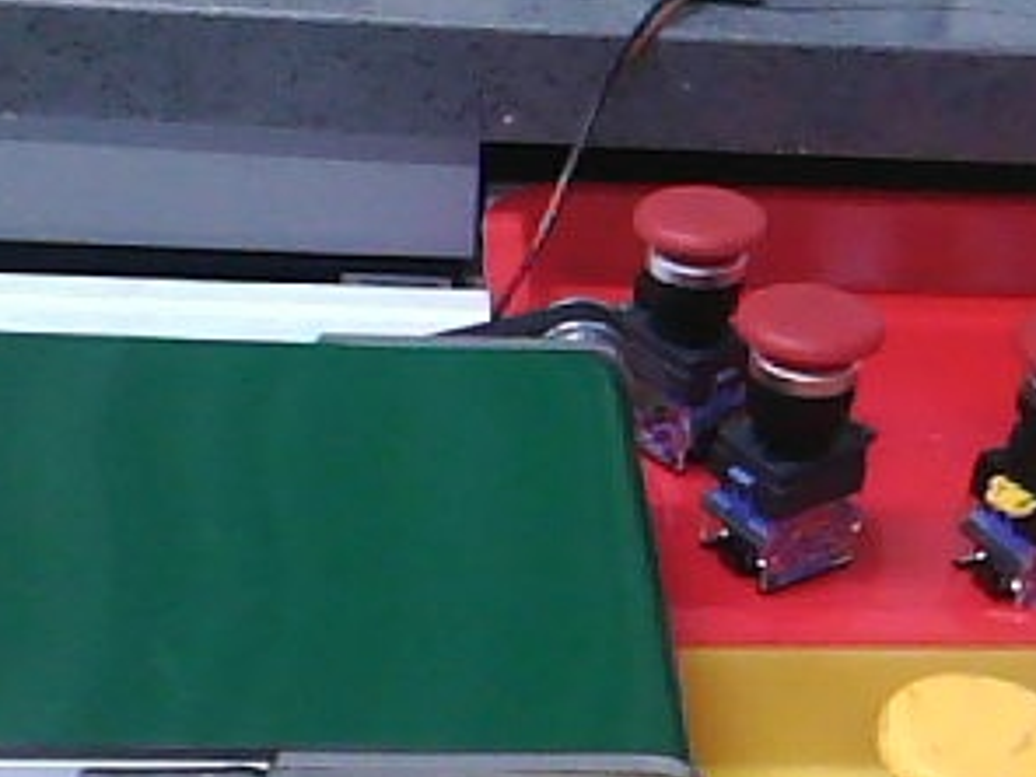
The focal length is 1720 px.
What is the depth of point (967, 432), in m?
0.541
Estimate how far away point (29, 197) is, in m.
0.591
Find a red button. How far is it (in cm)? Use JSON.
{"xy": [817, 330], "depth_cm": 43.0}
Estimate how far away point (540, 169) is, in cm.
58.9
